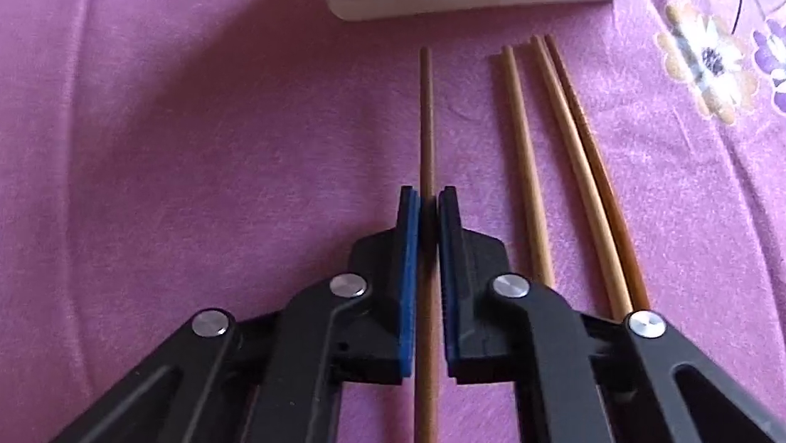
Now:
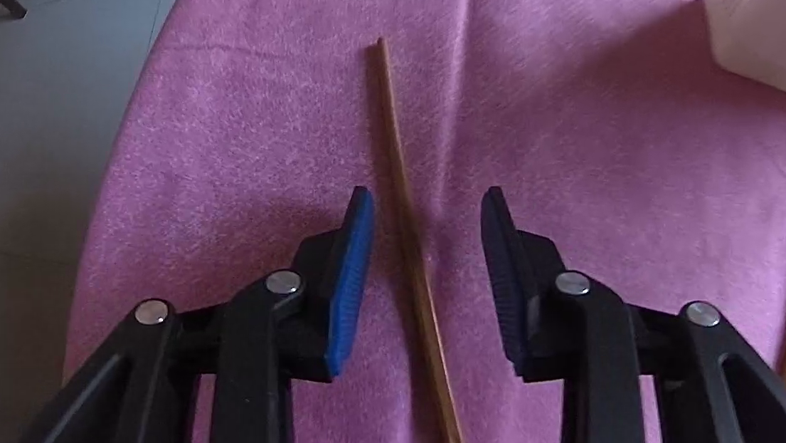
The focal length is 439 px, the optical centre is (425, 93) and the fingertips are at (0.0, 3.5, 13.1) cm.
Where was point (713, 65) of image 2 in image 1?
[335, 23]
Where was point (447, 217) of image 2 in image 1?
[73, 278]
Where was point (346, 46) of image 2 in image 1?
[4, 151]
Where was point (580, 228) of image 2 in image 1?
[169, 266]
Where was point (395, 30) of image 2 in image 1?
[28, 123]
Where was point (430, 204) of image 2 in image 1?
[61, 270]
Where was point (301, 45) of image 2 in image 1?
out of view
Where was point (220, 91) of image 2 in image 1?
out of view
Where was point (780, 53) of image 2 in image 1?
out of view
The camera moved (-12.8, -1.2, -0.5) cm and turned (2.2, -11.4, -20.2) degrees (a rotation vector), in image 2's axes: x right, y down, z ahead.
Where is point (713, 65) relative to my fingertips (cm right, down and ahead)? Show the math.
Match in image 1: (335, 23)
Lens distortion: too large to triangulate
Depth by eye ≈ 17.3 cm
Right of the camera ≈ 13.5 cm
Down from the camera ≈ -1.3 cm
From the fingertips = (right, down, depth) − fingertips = (13.5, -1.3, 17.3) − (0.0, 3.5, 13.1) = (13.5, -4.8, 4.2) cm
Between the fingers? no
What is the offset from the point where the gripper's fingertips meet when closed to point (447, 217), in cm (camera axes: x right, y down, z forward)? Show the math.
Match in image 1: (73, 278)
Lens distortion: too large to triangulate
Depth by eye ≈ 13.8 cm
Right of the camera = (x − centre x) × depth / focal length = (447 − 425) × 13.8 / 439 = 0.7 cm
Down from the camera = (y − centre y) × depth / focal length = (217 − 93) × 13.8 / 439 = 3.9 cm
From the fingertips = (right, down, depth) − fingertips = (0.7, 3.9, 13.8) − (0.0, 3.5, 13.1) = (0.7, 0.4, 0.7) cm
Between the fingers? maybe
